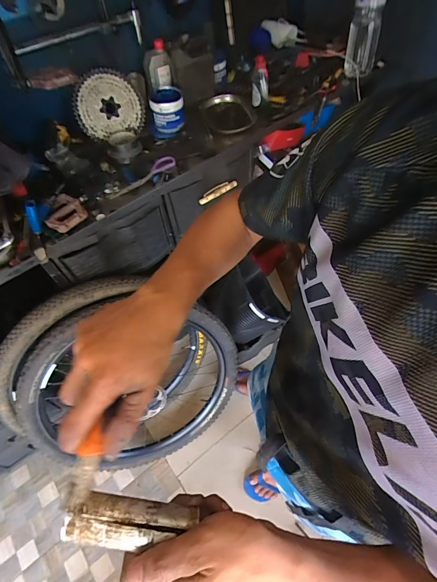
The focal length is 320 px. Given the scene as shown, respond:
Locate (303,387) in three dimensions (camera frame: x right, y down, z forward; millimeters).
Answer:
(99, 113, 375)

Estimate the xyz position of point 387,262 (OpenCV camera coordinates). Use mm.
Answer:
(115, -19, 218)

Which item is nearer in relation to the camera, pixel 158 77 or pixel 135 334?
pixel 135 334

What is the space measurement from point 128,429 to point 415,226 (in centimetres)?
27.4

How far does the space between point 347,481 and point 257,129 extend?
97.1 centimetres

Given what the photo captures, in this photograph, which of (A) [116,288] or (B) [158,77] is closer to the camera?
(A) [116,288]

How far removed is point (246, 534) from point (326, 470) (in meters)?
0.127

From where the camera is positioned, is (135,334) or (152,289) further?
(152,289)

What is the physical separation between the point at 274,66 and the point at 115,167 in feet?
2.111

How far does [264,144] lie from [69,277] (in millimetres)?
815

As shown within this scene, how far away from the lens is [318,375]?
33.7cm

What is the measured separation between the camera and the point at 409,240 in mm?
206

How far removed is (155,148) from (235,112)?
36.2 centimetres

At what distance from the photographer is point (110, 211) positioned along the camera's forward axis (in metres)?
0.843

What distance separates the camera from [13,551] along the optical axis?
3.851ft

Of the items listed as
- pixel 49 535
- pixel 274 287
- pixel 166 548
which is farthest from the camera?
pixel 274 287

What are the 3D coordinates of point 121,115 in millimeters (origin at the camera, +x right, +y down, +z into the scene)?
(-297, -534, 981)

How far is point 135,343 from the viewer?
0.965ft

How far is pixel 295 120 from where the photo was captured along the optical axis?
3.469 ft

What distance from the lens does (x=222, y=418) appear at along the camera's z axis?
1372 millimetres

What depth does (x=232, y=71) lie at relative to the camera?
1.156 meters

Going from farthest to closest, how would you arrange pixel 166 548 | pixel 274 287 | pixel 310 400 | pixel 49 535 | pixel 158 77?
pixel 274 287
pixel 49 535
pixel 158 77
pixel 310 400
pixel 166 548

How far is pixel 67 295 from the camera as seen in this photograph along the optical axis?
895 millimetres
